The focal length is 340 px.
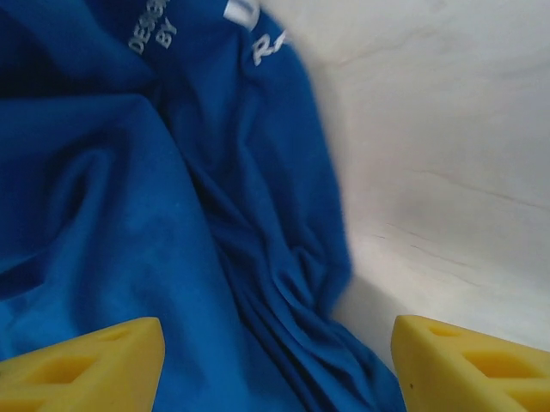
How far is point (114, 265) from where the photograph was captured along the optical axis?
15.7cm

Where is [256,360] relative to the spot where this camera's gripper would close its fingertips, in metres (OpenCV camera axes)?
(-0.008, 0.035, 0.060)

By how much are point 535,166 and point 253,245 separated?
12.0 cm

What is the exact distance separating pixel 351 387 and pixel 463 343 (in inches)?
3.36

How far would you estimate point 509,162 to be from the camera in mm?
130

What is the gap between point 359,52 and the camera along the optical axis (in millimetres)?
153

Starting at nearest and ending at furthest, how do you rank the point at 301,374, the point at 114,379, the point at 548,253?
the point at 114,379
the point at 548,253
the point at 301,374

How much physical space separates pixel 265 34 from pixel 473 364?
162 mm

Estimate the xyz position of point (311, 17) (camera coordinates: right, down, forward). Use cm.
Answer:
(2.0, -9.2, 16.3)

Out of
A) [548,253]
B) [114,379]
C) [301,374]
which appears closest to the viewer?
[114,379]

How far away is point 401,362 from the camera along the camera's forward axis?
0.286 feet

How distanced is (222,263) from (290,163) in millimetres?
58

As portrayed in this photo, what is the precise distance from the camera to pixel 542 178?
4.94 inches

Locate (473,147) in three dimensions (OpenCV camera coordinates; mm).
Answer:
(81, -24, 134)

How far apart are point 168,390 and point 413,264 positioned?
0.121 meters

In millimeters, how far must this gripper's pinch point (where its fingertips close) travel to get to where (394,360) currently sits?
33

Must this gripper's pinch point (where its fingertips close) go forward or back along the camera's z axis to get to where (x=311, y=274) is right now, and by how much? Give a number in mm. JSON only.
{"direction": "forward", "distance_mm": 62}

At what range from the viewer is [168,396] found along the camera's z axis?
14.8 centimetres

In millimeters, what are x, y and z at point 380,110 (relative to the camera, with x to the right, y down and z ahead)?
(48, -43, 149)

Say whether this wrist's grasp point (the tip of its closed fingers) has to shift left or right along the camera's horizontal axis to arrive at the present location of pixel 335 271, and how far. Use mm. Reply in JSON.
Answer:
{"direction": "right", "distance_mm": 28}

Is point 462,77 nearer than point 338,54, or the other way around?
point 462,77

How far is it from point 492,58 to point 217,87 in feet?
0.398

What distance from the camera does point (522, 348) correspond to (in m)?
0.070

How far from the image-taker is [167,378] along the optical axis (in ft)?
0.488

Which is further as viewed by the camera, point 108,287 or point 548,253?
point 108,287

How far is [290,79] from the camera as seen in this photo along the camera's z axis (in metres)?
0.163
